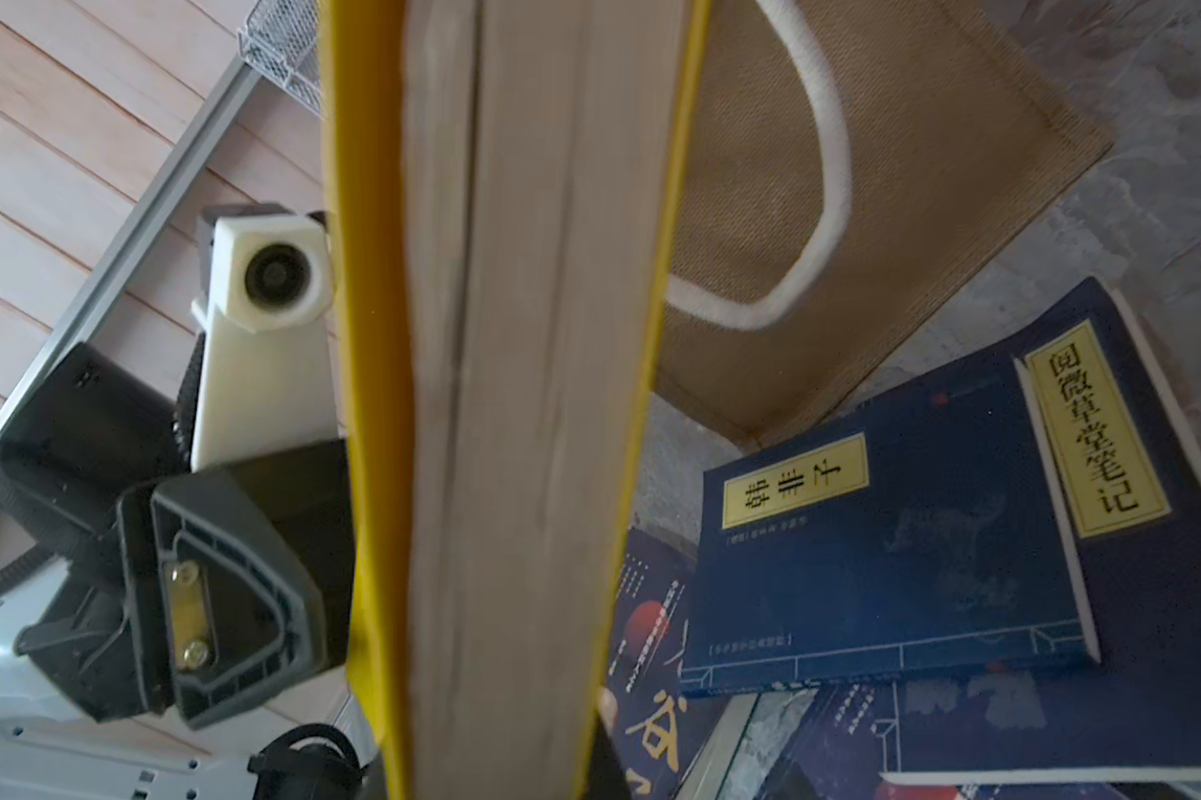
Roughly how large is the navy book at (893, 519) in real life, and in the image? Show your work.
Real size ~ 18.6 cm
Opposite edges: (700, 534), (1065, 507)
Size in pixels = sqrt((1065 - 700)**2 + (534 - 507)**2) = 366 px
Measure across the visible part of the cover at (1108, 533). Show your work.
Real size ~ 18.6 cm
Opposite edges: (1103, 285), (1113, 780)
Size in pixels = sqrt((1113 - 1103)**2 + (780 - 285)**2) = 495 px
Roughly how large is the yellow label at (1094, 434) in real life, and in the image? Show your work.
Real size ~ 8.5 cm
Opposite edges: (1062, 336), (1126, 527)
Size in pixels = sqrt((1126 - 1062)**2 + (527 - 336)**2) = 201 px
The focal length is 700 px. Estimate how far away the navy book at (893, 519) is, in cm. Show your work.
Distance = focal length * real size / size in pixels = 700 * 18.6 / 366 = 35.6 cm
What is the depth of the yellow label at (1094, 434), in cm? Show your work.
Distance = focal length * real size / size in pixels = 700 * 8.5 / 201 = 29.6 cm
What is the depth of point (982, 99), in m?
0.377
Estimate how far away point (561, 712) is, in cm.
6.0
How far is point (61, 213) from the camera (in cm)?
67.4
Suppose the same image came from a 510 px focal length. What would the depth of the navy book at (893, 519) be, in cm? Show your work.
Distance = focal length * real size / size in pixels = 510 * 18.6 / 366 = 25.9 cm
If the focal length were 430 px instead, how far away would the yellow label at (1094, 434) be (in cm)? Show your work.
Distance = focal length * real size / size in pixels = 430 * 8.5 / 201 = 18.2 cm
